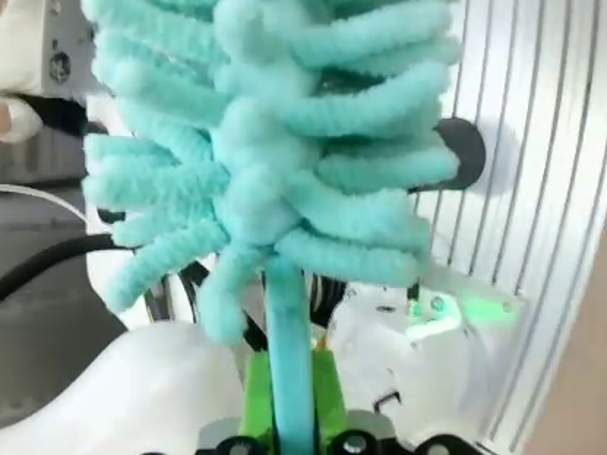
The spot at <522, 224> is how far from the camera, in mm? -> 505 mm
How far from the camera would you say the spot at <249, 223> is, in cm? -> 9.5 cm
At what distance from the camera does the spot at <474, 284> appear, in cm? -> 54.6 cm
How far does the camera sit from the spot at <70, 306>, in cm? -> 234.3 cm
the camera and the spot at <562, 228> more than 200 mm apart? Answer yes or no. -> yes
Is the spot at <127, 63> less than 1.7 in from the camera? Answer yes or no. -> no
